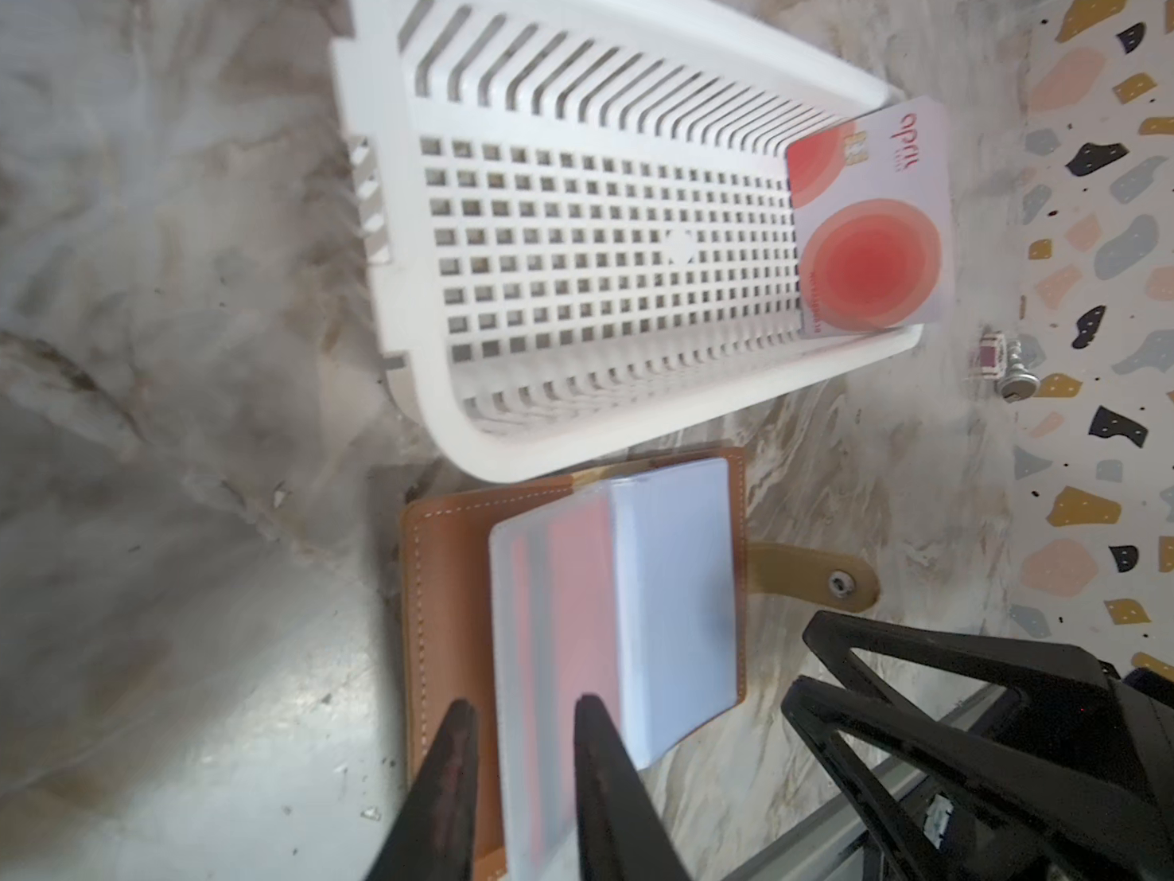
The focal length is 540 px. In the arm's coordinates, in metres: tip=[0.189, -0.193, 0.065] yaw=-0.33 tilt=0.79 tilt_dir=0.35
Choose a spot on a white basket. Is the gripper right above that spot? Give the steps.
White basket: at (574, 113)
Spot straight below the gripper: (385, 638)
Gap right in the picture ≈ 0.060 m
Gap up in the picture ≈ 0.143 m
Picture right, in the arm's axes = (cos(yaw), sin(yaw)) = (cos(-0.33), sin(-0.33)) = (0.946, -0.324)
Picture up, in the arm's axes = (-sin(yaw), cos(yaw)) = (0.324, 0.946)
Move = gap right × picture right + gap up × picture up = 0.060 × (0.946, -0.324) + 0.143 × (0.324, 0.946) = (0.103, 0.116) m
New position = tip + move = (0.189, -0.193) + (0.103, 0.116) = (0.292, -0.077) m
Length of the move = √(0.103² + 0.116²) = 0.155 m
Lined up (within 0.02 m)? 0.155 ≥ 0.02, so no
